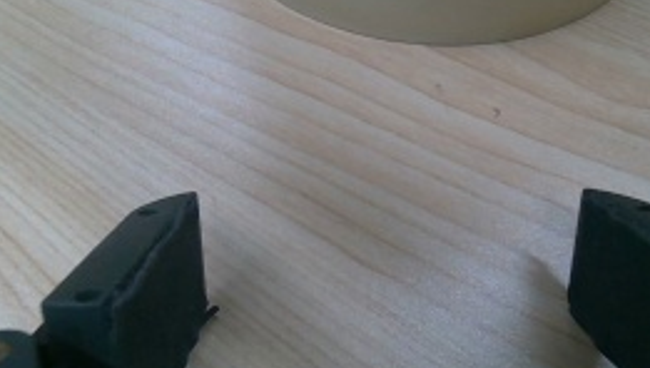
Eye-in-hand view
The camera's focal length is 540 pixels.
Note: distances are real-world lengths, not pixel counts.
The distance of pixel <566, 274> from pixel <170, 120> is about 93mm.
The distance of pixel <8, 26> from pixel <357, 138> is about 99mm.
The depth of pixel <110, 212> is 116mm.
Of pixel <180, 18> and pixel <566, 274>, the more distant from the viewpoint is pixel <180, 18>.
